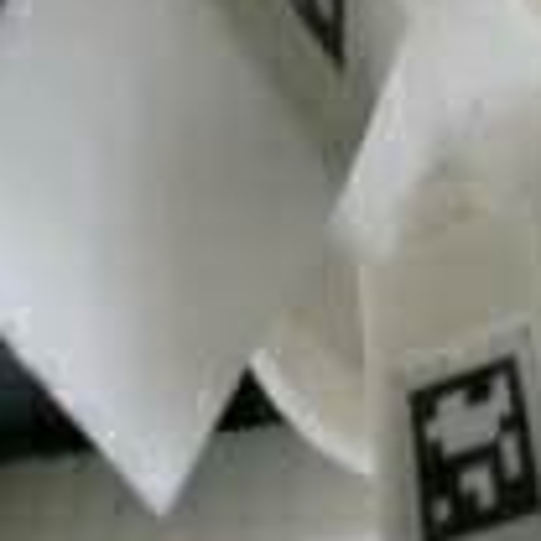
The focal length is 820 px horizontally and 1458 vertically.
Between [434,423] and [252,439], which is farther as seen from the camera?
[252,439]

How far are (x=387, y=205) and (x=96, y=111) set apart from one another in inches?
4.11

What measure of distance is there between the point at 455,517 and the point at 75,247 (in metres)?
0.070

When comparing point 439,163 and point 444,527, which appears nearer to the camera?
point 444,527

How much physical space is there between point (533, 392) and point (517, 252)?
2.1 centimetres

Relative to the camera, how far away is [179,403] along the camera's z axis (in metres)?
0.098

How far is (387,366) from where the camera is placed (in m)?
0.153

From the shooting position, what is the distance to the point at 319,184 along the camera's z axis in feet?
0.299

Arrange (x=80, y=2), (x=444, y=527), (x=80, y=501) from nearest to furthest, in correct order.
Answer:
(x=80, y=2)
(x=444, y=527)
(x=80, y=501)

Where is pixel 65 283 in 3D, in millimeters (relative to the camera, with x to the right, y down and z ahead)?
(-23, 1, 95)

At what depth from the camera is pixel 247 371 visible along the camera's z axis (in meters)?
0.209

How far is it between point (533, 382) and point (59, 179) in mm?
85

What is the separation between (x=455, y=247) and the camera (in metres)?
0.161

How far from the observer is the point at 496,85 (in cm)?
17.6

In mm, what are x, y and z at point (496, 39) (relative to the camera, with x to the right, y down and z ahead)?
(49, -28, 174)

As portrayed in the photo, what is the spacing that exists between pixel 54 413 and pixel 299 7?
12.9cm

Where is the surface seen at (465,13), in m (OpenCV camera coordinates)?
(0.042, -0.031, 0.173)

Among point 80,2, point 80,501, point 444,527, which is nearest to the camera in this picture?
point 80,2

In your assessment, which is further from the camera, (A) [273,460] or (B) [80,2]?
(A) [273,460]

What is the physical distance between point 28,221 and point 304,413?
90 mm

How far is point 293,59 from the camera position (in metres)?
0.096

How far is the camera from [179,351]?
9.6cm

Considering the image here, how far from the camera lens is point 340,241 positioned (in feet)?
0.609
